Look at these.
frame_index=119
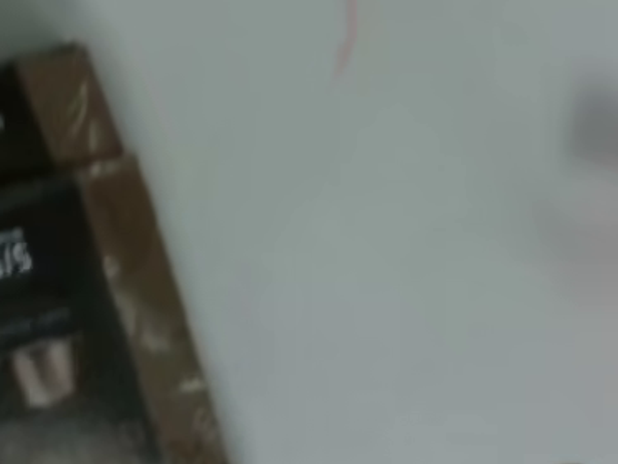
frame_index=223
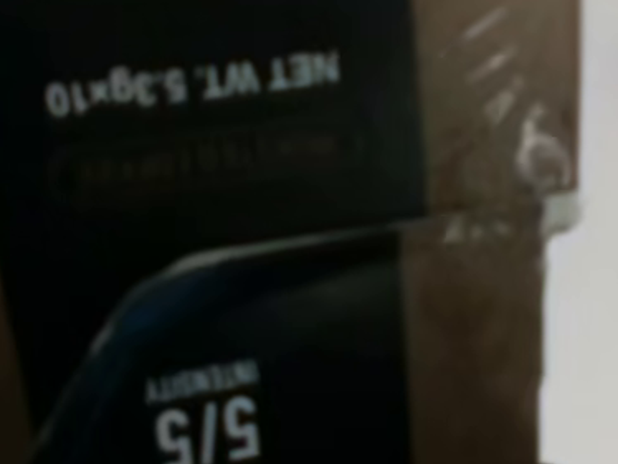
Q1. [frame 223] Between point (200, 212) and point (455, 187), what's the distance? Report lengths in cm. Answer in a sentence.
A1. A straight line from point (200, 212) to point (455, 187) would be 2.1 centimetres long.

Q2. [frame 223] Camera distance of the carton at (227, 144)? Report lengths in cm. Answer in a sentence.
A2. The distance between the lens and the carton at (227, 144) is 7.7 centimetres.

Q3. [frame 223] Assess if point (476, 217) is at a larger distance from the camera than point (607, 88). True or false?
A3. false

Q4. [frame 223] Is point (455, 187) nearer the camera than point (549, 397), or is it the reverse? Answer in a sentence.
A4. Of point (549, 397) and point (455, 187), the one nearer the lens is point (455, 187).

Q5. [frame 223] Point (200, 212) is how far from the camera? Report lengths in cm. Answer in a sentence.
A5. The camera is separated from point (200, 212) by 7.8 centimetres.

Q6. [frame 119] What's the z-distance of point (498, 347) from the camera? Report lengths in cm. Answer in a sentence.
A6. The camera sees point (498, 347) at a depth of 29.3 centimetres.

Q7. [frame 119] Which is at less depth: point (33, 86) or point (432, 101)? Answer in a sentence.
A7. Point (33, 86) and point (432, 101) differ in depth, and the closer of them is point (33, 86).

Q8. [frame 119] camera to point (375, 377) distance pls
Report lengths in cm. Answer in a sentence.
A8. The estimated depth of point (375, 377) from the camera is 28.3 centimetres.

